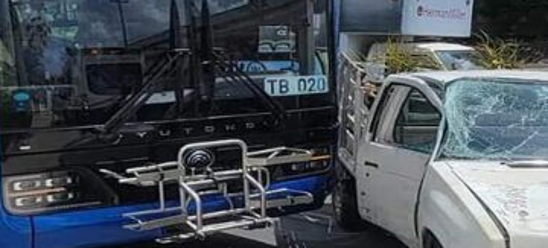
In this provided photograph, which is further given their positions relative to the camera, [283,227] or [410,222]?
[283,227]

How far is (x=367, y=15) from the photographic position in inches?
698

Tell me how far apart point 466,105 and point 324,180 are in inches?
68.0

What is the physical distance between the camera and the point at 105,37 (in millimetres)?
6140

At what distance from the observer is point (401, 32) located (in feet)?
56.6

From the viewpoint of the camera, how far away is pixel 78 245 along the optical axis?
20.0 ft

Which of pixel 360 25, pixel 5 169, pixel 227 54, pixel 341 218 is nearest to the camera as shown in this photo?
pixel 5 169

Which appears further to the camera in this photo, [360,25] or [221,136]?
[360,25]

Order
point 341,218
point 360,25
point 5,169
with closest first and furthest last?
1. point 5,169
2. point 341,218
3. point 360,25

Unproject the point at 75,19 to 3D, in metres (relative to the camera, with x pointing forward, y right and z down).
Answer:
(6.00, -1.23, -0.65)

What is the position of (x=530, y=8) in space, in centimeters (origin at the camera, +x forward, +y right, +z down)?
(2459, 635, -287)

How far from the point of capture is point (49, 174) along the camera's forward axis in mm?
5931

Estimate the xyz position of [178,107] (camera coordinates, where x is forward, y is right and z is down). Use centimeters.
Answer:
(646, -63, -11)

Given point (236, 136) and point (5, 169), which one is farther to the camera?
point (236, 136)

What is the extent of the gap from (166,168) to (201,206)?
338mm

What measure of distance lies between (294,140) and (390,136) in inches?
30.4

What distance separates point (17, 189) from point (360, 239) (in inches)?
132

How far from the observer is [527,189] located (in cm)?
489

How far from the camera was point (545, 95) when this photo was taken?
6073 mm

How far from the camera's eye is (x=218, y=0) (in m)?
6.71

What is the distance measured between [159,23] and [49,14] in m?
0.80

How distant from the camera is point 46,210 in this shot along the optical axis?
5928 mm

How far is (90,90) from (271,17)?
158cm
